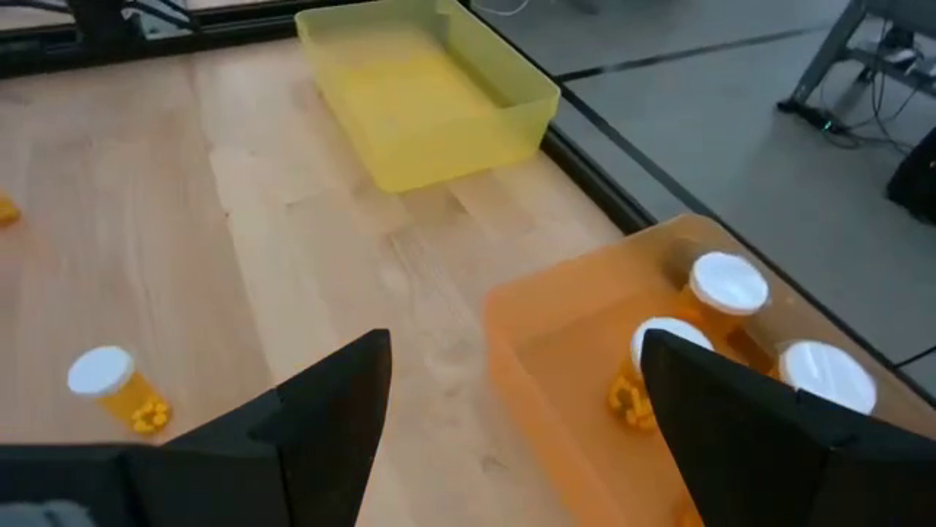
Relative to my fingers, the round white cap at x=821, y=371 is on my right.
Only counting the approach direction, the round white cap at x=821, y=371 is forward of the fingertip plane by 120 millimetres.
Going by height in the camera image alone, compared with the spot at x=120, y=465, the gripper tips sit higher.
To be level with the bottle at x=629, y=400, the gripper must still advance 152 millimetres.
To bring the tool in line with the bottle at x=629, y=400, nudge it right.
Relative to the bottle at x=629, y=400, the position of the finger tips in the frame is higher.
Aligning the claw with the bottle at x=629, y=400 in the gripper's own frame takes 89 millimetres to the right and 128 millimetres down.
